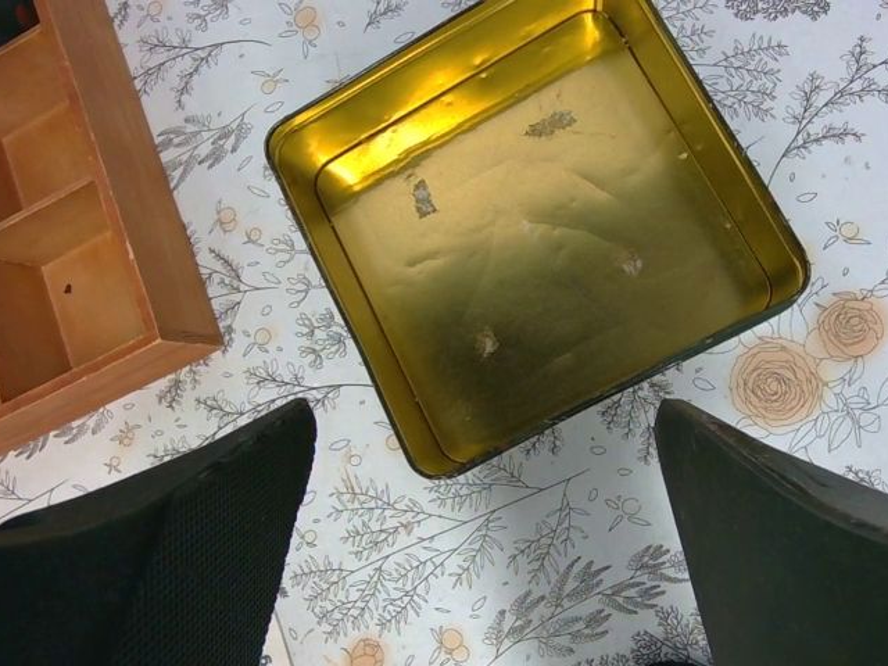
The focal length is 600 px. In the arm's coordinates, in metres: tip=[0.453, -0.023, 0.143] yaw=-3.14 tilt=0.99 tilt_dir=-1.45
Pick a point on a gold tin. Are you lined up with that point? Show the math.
Gold tin: pixel (543, 225)
Where the gripper would land, going straight down: (539, 407)
Gap right in the image ≈ 0.003 m
Gap up in the image ≈ 0.086 m
Image right, in the arm's axes = (cos(yaw), sin(yaw)) = (cos(-3.14), sin(-3.14)) = (-1.000, -0.002)
Image up, in the arm's axes = (-sin(yaw), cos(yaw)) = (0.002, -1.000)
Move = gap right × image right + gap up × image up = 0.003 × (-1.000, -0.002) + 0.086 × (0.002, -1.000) = (-0.003, -0.086) m
New position = tip + move = (0.453, -0.023) + (-0.003, -0.086) = (0.450, -0.109) m
Length of the move = √((-0.003)² + (-0.086)²) = 0.086 m
Lined up (within 0.02 m)? 0.086 ≥ 0.02, so no
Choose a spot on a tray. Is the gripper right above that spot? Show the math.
Tray: pixel (53, 305)
Where the gripper would land, going straight down: (539, 407)
Gap right in the image ≈ -0.267 m
Gap up in the image ≈ 0.055 m
Image right, in the arm's axes = (cos(yaw), sin(yaw)) = (cos(-3.14), sin(-3.14)) = (-1.000, -0.002)
Image up, in the arm's axes = (-sin(yaw), cos(yaw)) = (0.002, -1.000)
Move = gap right × image right + gap up × image up = -0.267 × (-1.000, -0.002) + 0.055 × (0.002, -1.000) = (0.267, -0.054) m
New position = tip + move = (0.453, -0.023) + (0.267, -0.054) = (0.720, -0.077) m
Length of the move = √(0.267² + (-0.054)²) = 0.272 m
Lined up (within 0.02 m)? 0.272 ≥ 0.02, so no
